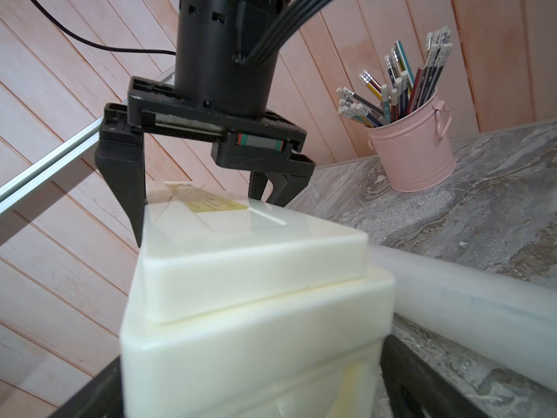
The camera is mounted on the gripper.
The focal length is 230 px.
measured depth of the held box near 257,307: 60 millimetres.
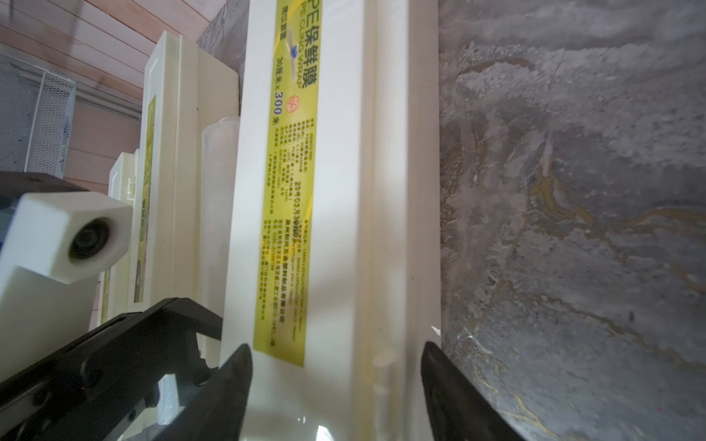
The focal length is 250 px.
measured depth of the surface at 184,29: 495 millimetres.
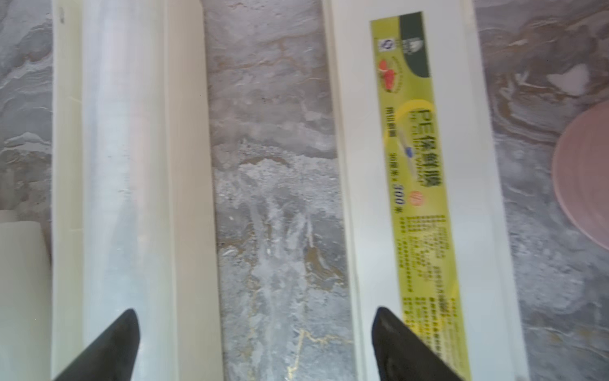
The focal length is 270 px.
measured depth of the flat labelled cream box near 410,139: 182 millimetres.
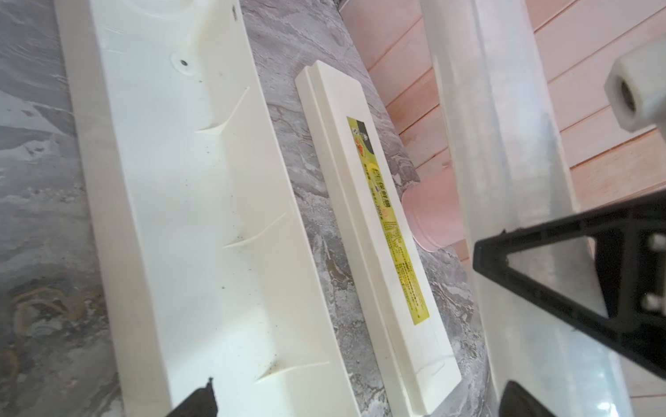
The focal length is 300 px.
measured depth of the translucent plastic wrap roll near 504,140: 162 millimetres.
